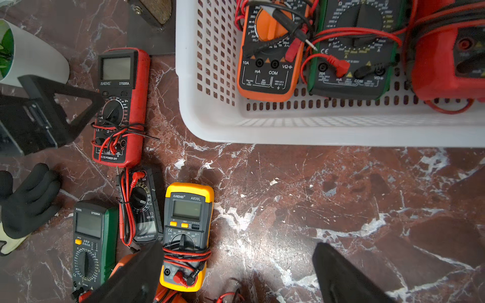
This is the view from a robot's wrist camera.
Prompt: If this photo were rotated 90 degrees counterclockwise, would the red multimeter located at column 123, row 72 end up below or above the orange-cased multimeter located at column 268, row 75?
Response: below

Prompt: When the orange-cased multimeter located at column 268, row 75 is spotted after the red multimeter located at column 123, row 72 during a straight side-to-side glance across the photo, toward which side, left or right, is the glance moving?
Response: right

